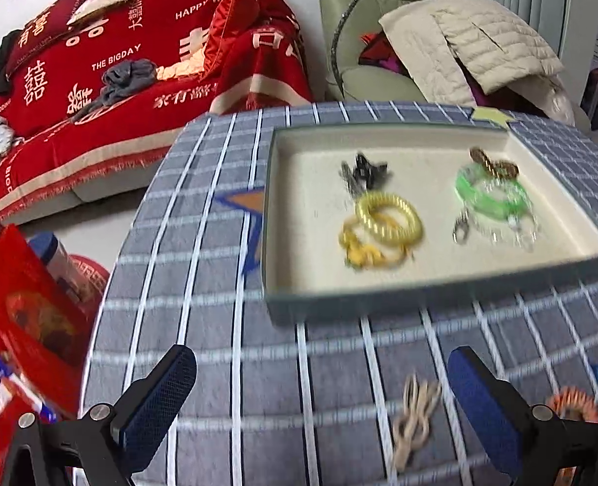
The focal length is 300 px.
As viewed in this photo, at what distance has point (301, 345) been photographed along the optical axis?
0.172 meters

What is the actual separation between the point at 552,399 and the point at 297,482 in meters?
0.160

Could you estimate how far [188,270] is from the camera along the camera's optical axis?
0.220m

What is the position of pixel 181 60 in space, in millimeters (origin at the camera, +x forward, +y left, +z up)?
(1167, 562, 857)

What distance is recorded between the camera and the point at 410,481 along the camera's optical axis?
0.109m

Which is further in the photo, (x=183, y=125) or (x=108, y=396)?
(x=183, y=125)

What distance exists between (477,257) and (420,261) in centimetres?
4.8

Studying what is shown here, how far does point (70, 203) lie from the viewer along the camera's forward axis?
1.085 metres

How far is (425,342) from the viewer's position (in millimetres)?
164

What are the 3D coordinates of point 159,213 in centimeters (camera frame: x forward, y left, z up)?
(26.9, 13.4, 2.9)

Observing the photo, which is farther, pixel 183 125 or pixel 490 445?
pixel 183 125

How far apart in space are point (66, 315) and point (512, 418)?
541mm

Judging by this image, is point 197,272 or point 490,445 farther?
point 197,272

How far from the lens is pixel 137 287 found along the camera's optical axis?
0.695 feet

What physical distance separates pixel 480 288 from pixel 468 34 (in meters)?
0.713

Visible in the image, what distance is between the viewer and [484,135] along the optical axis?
30.2 centimetres

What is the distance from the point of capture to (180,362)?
9.3cm

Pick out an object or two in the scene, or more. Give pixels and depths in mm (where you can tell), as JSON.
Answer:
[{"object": "grey grid-patterned tabletop", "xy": [318, 392], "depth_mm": 151}, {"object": "yellow spiral coil bracelet", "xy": [387, 218]}, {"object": "brown coiled band", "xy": [493, 165]}, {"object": "shallow rectangular cream-lined tray", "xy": [436, 291], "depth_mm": 159}, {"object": "black metal clip", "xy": [362, 170], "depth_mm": 261}, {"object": "beige knotted cord", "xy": [414, 416]}]
